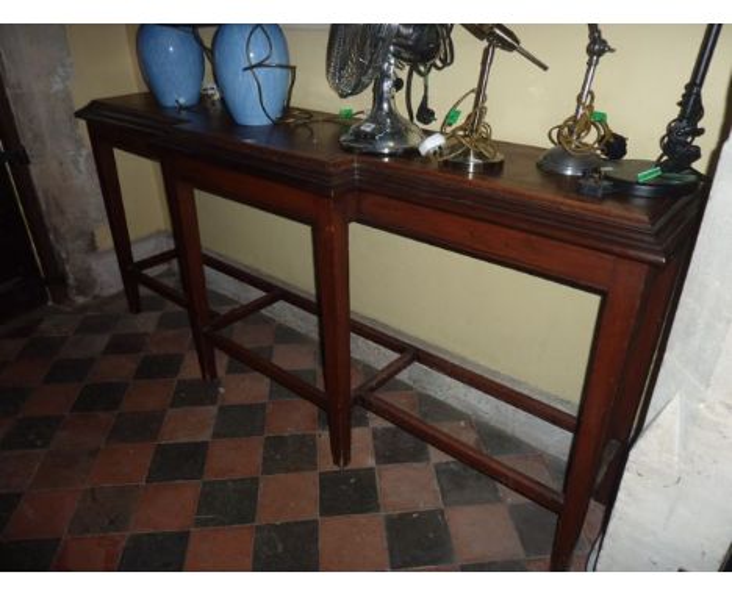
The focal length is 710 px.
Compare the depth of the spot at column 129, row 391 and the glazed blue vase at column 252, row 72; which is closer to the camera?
The glazed blue vase at column 252, row 72
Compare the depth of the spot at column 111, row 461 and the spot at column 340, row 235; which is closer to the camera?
The spot at column 340, row 235
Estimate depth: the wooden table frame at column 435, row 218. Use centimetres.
176cm
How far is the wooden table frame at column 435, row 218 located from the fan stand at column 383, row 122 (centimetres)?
35cm
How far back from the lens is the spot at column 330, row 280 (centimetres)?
196cm
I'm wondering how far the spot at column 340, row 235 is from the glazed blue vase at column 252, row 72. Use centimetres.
61cm
